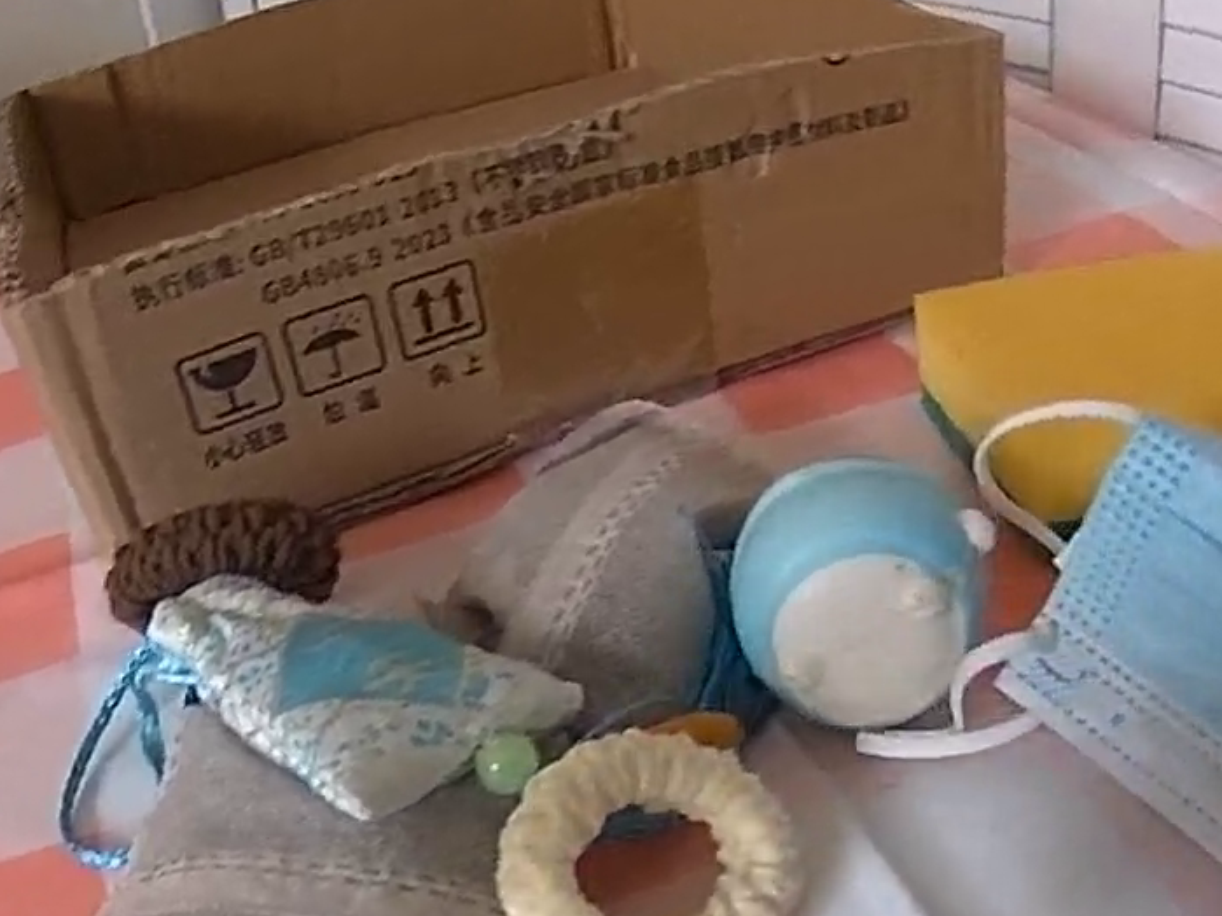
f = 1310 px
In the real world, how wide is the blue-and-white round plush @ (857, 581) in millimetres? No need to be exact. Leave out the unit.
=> 43
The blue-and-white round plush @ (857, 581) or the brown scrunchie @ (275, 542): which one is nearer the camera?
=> blue-and-white round plush
